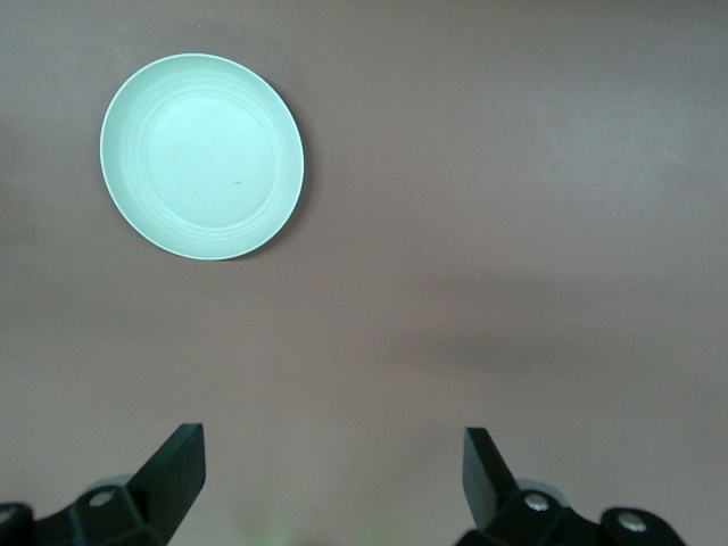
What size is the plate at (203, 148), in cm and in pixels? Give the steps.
True span ≈ 22.7 cm
Edges: (201, 54), (201, 258)
Span in the image = 258 − 54 = 204 px
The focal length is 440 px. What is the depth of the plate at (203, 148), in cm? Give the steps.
Distance from the camera = focal length × true span ÷ span in the image = 440 × 22.7 ÷ 204 = 49.0 cm
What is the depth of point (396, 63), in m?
0.503
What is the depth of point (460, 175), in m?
0.536
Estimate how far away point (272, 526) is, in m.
0.644
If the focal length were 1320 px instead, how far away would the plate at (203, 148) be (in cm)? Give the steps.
Distance from the camera = focal length × true span ÷ span in the image = 1320 × 22.7 ÷ 204 = 146.9 cm
